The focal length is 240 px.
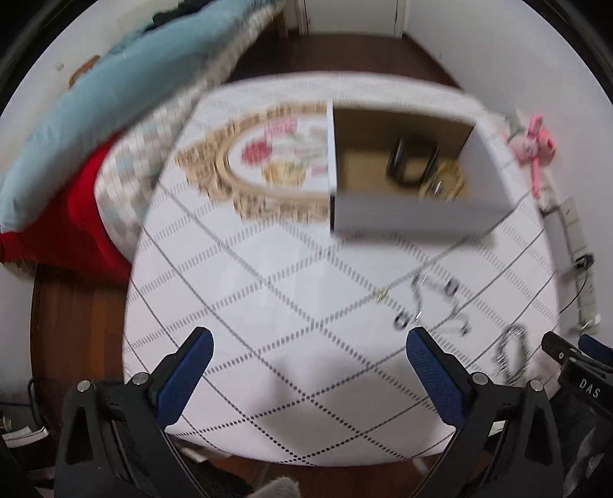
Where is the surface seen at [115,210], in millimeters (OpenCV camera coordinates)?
(-301, -77, 272)

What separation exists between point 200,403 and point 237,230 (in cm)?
18.7

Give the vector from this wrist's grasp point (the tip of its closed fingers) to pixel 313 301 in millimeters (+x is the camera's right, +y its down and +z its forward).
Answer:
(6, 3, 82)

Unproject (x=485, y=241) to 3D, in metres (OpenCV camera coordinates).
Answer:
(0.205, -0.022, 0.215)

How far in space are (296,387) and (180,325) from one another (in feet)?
0.44

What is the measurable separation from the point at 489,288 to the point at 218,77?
686 millimetres

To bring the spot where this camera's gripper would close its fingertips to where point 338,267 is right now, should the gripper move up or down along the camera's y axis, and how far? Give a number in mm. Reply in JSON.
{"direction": "up", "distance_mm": 28}

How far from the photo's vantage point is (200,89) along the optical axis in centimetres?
38.3

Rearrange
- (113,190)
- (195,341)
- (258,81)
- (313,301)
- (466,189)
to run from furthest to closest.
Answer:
(258,81) → (113,190) → (466,189) → (313,301) → (195,341)

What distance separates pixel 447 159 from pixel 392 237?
0.15 m

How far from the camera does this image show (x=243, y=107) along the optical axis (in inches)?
12.51

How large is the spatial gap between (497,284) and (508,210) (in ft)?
0.29

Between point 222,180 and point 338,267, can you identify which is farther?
point 222,180

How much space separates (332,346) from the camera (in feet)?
0.65

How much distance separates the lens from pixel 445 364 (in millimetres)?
73

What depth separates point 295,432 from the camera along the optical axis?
173 mm

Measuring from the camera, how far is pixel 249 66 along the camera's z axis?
3.746ft

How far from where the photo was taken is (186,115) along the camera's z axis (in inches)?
14.19

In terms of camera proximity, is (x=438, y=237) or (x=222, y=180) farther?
(x=222, y=180)

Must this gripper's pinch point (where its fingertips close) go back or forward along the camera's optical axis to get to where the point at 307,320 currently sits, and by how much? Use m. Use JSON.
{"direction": "forward", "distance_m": 0.077}

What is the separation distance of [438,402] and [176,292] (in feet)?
0.82

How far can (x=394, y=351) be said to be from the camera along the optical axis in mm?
191

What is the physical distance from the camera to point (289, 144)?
0.908 ft

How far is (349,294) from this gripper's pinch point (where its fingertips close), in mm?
89

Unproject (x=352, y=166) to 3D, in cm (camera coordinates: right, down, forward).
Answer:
(5.2, -10.9, 25.5)

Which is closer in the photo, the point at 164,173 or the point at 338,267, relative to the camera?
the point at 338,267

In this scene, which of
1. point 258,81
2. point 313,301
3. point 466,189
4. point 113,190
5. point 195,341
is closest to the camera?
point 195,341
